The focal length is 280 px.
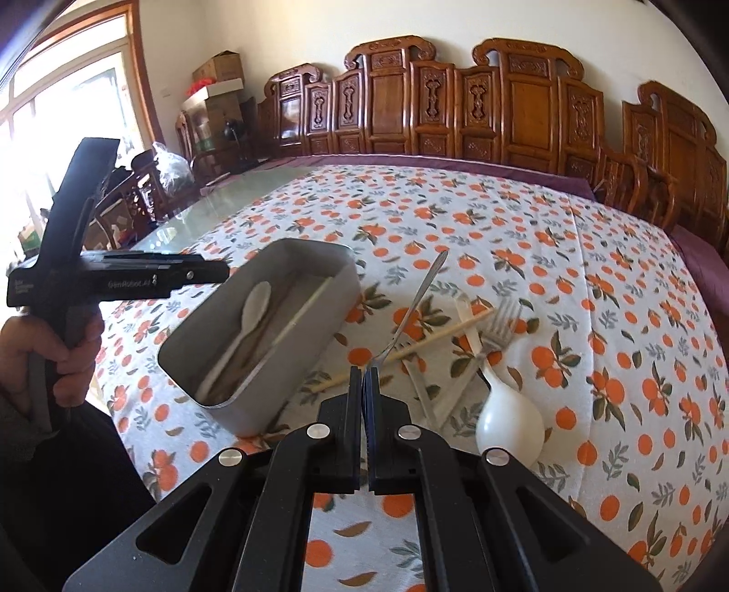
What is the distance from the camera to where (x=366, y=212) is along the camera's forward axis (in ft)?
1.568

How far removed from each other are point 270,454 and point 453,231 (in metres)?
0.392

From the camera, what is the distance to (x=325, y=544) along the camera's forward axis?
135 mm

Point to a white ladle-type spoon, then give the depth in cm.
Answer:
(510, 421), 16.1 cm

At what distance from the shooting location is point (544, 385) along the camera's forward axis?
19.6cm

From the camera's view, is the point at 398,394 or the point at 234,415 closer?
the point at 234,415

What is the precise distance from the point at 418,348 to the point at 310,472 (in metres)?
0.191

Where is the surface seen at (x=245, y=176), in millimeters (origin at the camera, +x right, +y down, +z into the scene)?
(-449, -504, 927)

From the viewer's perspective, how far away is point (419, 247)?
0.371 meters

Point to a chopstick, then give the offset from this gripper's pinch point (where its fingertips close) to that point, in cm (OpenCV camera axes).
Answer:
[423,343], offset (5.3, -0.4, 11.6)

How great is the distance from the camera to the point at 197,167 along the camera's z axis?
4.671 feet

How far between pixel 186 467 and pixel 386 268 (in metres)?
0.310

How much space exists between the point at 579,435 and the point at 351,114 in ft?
5.405

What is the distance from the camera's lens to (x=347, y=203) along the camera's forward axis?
1.718 feet

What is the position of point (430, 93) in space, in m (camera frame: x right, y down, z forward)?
(0.324, -1.022, 1.024)

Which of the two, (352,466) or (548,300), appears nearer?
(352,466)

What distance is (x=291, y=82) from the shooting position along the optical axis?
1345mm

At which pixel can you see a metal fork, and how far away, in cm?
(499, 328), 24.9 cm

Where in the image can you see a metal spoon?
(412, 310)

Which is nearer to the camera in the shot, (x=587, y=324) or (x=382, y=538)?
(x=382, y=538)

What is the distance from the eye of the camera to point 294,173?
79.1cm
